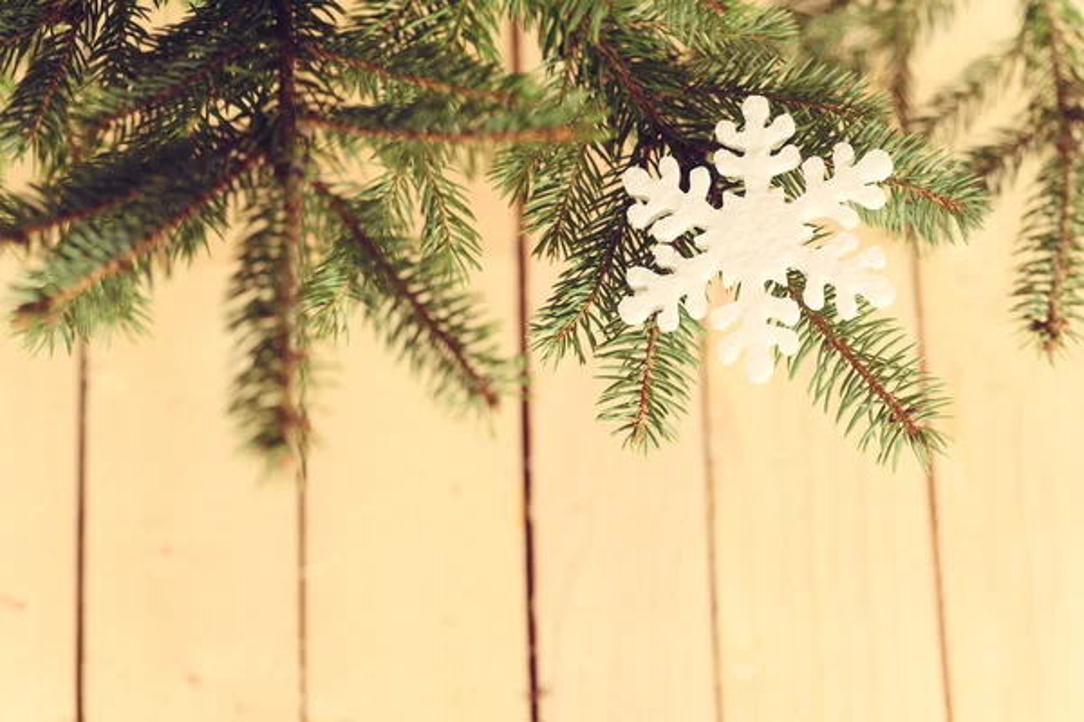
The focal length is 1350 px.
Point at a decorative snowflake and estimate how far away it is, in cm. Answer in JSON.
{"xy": [756, 237], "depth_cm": 52.3}
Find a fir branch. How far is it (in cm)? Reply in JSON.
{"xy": [391, 130], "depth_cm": 46.1}
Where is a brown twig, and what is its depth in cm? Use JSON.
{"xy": [130, 253], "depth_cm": 43.9}
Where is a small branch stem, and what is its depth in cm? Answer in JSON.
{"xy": [407, 293], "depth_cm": 46.6}
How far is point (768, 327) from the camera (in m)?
0.526
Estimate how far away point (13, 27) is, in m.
0.530
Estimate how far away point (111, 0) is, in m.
0.543
